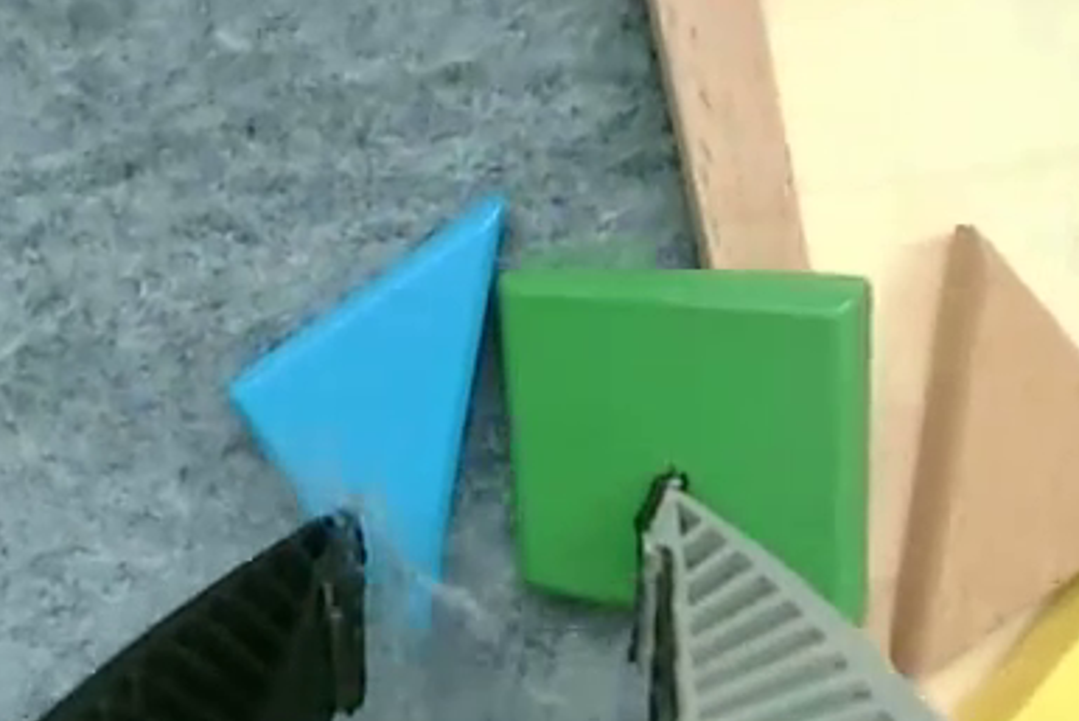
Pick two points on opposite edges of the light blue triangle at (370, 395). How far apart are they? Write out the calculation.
Actual span ≈ 2.4 cm
Edge pixels: (242, 373), (468, 413)
Span in pixels = √((468 − 242)² + (413 − 373)²) = 230 px
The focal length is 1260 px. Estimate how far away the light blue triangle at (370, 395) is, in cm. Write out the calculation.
Depth = focal length × actual span ÷ span in pixels = 1260 × 2.4 ÷ 230 = 13.1 cm
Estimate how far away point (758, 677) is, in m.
0.093
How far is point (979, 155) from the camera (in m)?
0.126
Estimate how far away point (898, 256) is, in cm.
12.8
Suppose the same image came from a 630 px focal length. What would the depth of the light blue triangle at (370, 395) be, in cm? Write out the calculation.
Depth = focal length × actual span ÷ span in pixels = 630 × 2.4 ÷ 230 = 6.6 cm
